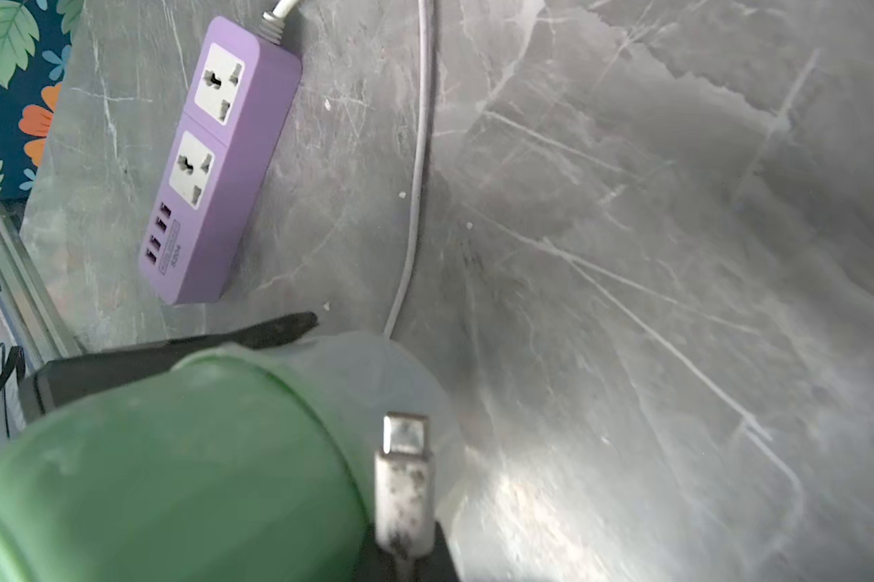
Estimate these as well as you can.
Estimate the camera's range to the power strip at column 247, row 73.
About 25 centimeters.
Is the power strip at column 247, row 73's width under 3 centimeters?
Nope.
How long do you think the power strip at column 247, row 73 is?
About 15 centimeters.
